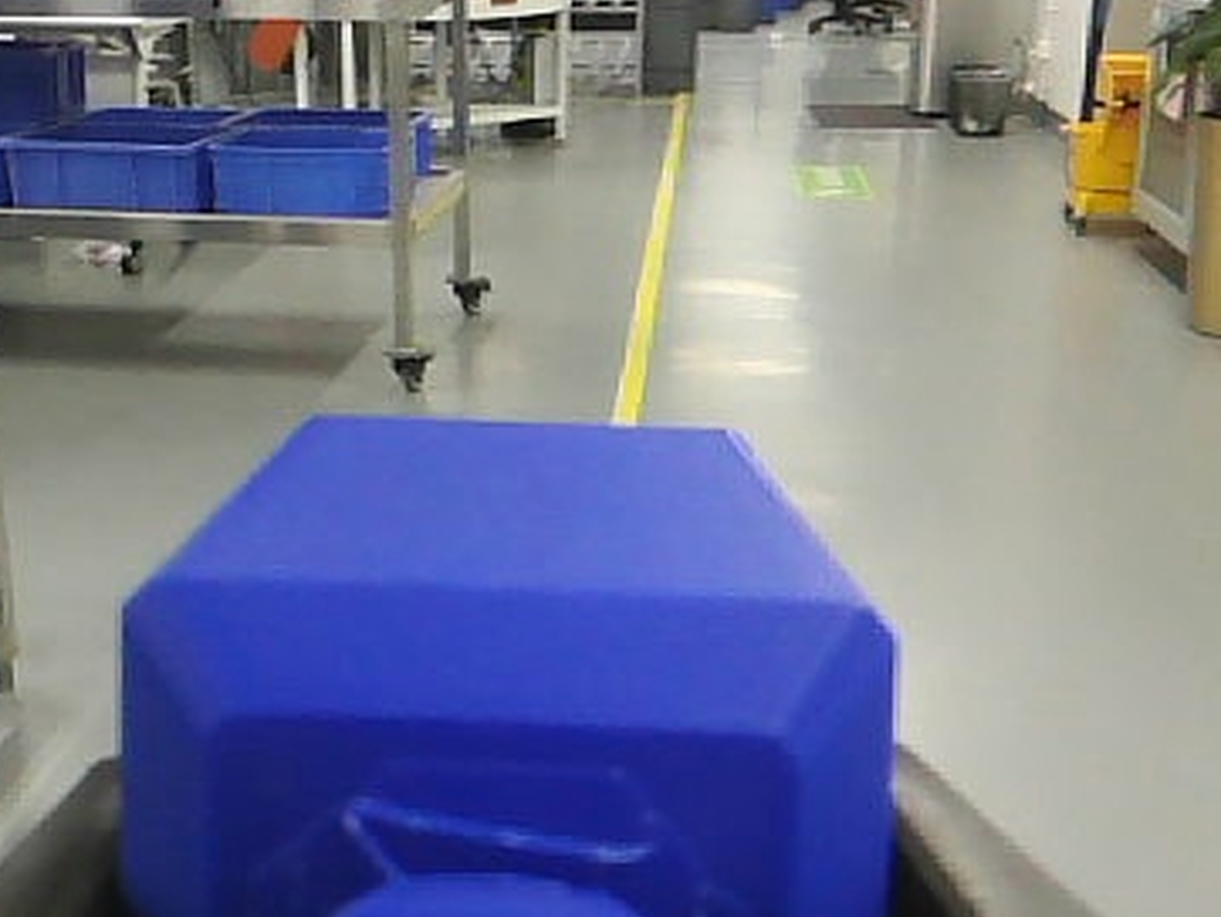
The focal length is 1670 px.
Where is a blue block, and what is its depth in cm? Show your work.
Position in the image: (458, 647)
Edge pixels: (124, 862), (888, 877)
Apparent size = √((888 − 124)² + (877 − 862)²) = 764 px
Real size ≈ 4.5 cm
Depth = focal length × real size ÷ apparent size = 1670 × 4.5 ÷ 764 = 9.8 cm
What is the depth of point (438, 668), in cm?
9.2
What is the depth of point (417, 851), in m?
0.09
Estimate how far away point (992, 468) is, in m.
3.30
